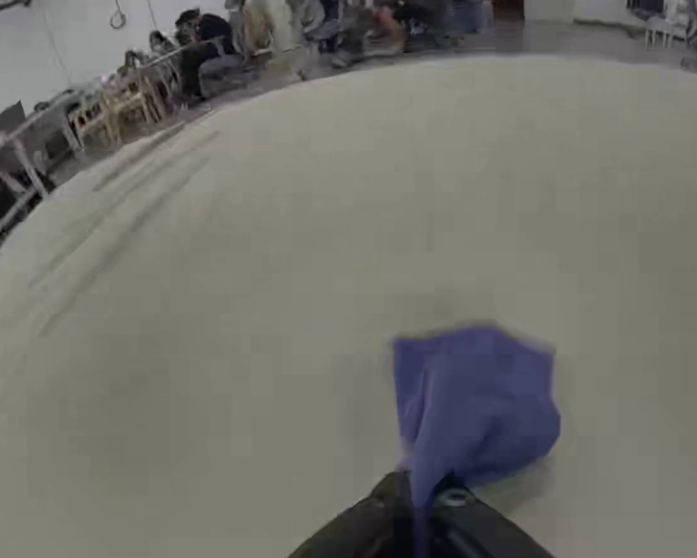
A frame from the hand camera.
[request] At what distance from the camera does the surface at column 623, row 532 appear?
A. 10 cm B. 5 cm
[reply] A
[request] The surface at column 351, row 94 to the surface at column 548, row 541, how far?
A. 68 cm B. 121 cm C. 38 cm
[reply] A
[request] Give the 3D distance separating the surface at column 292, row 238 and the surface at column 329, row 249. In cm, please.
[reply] 4 cm
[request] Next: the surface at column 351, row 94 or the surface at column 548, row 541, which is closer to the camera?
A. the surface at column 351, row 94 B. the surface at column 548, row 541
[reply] B
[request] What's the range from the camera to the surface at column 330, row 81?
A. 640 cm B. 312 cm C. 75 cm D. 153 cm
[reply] C
